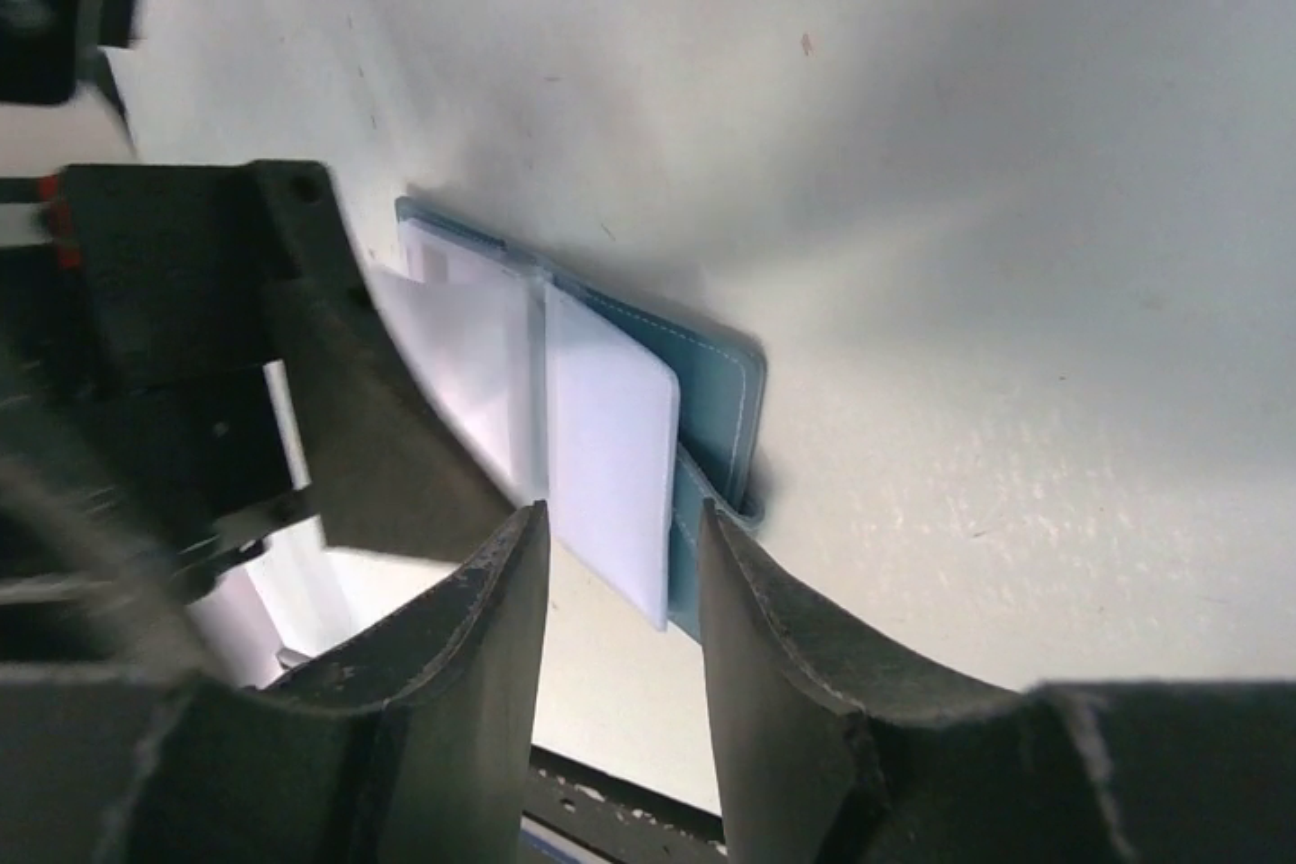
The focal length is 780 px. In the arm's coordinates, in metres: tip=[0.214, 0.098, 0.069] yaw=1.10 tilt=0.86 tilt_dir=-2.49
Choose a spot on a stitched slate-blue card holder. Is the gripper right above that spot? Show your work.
Stitched slate-blue card holder: pixel (715, 360)
Where the gripper would land: (805, 410)
Offset right in the picture: about -0.026 m
Offset up in the picture: about 0.005 m
Picture right, in the arm's axes = (cos(yaw), sin(yaw)) = (cos(1.10), sin(1.10)) = (0.454, 0.891)
Picture up, in the arm's axes = (-sin(yaw), cos(yaw)) = (-0.891, 0.454)
Move = offset right * picture right + offset up * picture up = -0.026 * (0.454, 0.891) + 0.005 * (-0.891, 0.454) = (-0.016, -0.021) m
Target = tip + move = (0.214, 0.098) + (-0.016, -0.021) = (0.198, 0.077) m
Length of the move = sqrt((-0.016)^2 + (-0.021)^2) = 0.026 m
Lined up (within 0.02 m)? 0.026 >= 0.02, so no
